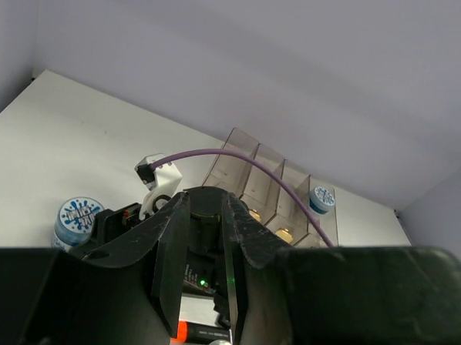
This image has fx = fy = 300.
please estimate depth for the orange highlighter @ (191, 333)
Tell me briefly.
Approximately 422 millimetres.

By how much, and which way, is the orange highlighter @ (191, 333) off to the side of the gripper? Tell me briefly.
About 29 millimetres to the left.

